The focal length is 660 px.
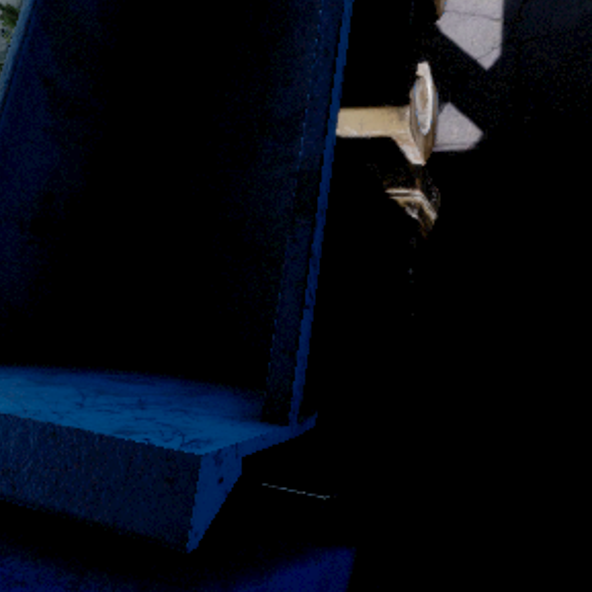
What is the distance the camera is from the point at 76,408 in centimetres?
331

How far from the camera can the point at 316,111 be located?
3.65m

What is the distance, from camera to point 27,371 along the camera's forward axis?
176 inches

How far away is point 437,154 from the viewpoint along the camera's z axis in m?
6.48

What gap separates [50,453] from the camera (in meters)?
2.88

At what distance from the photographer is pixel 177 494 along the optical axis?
8.58ft

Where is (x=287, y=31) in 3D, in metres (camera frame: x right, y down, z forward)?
(-0.07, -2.27, 5.29)

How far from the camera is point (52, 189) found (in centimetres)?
511

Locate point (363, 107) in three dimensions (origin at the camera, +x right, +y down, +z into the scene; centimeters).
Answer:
(57, -163, 542)

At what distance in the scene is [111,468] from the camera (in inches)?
108

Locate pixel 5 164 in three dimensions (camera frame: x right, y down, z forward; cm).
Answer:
(-222, -102, 477)

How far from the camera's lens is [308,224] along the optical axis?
3.52 m
